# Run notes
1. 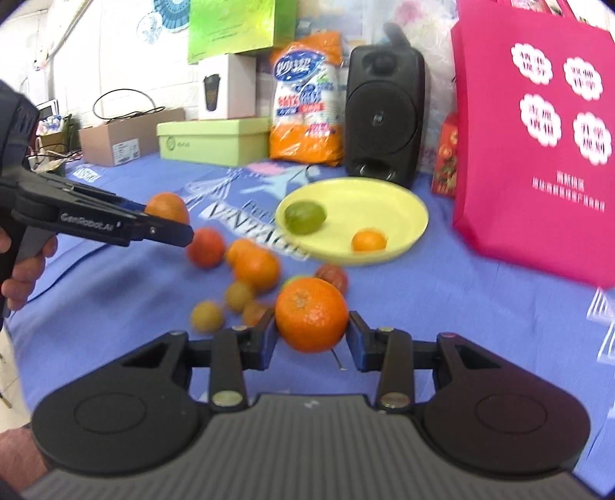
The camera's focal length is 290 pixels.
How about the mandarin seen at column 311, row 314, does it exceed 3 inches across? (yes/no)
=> No
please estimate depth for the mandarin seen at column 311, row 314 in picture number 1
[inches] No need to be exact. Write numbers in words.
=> Five inches
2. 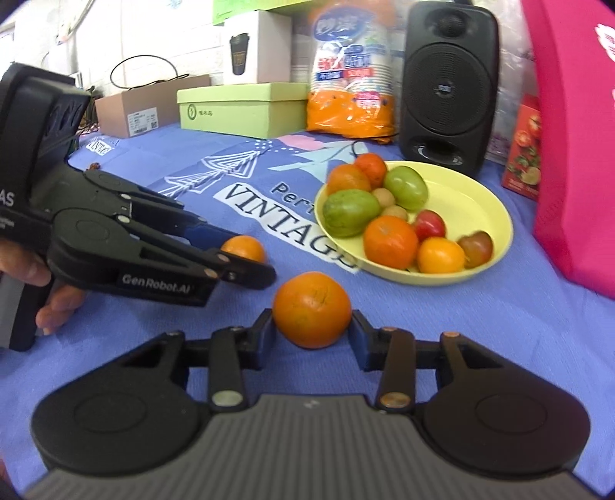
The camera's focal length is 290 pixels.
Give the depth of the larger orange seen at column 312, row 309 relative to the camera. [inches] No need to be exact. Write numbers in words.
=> Five inches
